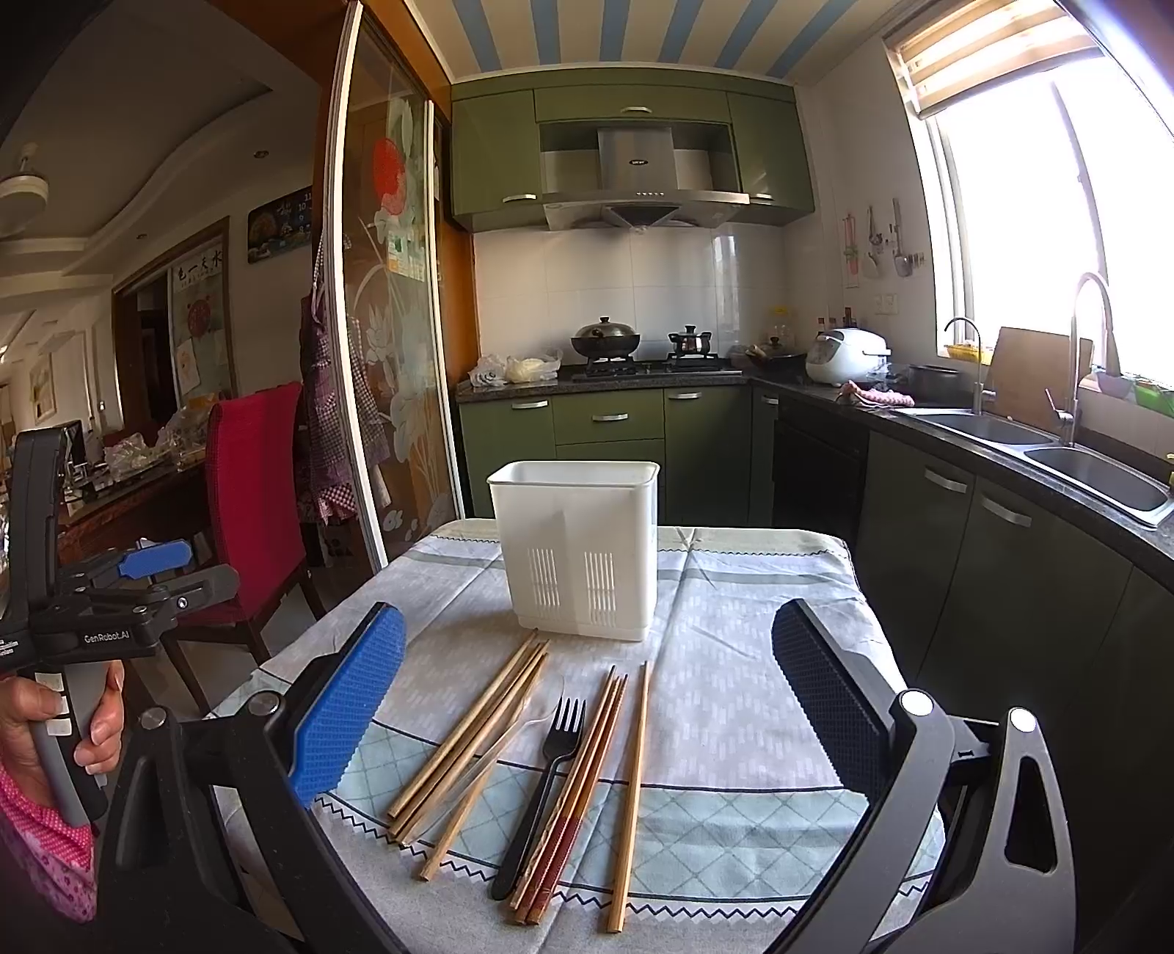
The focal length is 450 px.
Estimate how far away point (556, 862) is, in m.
0.194
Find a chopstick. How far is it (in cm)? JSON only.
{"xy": [458, 759], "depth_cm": 27.2}
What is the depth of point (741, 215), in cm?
194.2
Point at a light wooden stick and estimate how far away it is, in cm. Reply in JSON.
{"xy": [491, 690], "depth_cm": 34.4}
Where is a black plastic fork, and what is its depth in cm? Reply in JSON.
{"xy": [564, 733], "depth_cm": 30.1}
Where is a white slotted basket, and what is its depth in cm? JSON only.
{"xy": [577, 525], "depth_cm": 37.2}
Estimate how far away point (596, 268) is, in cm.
217.6
